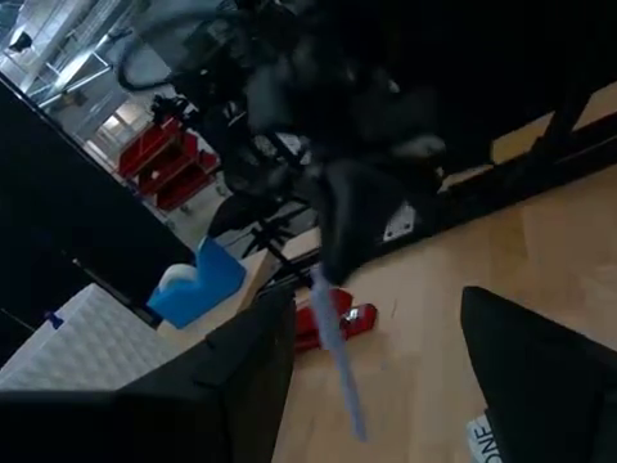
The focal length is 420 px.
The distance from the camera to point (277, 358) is 8 cm.
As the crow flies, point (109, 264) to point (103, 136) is 254 cm.
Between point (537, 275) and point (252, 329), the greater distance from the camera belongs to point (537, 275).
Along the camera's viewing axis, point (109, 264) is 186 cm out.
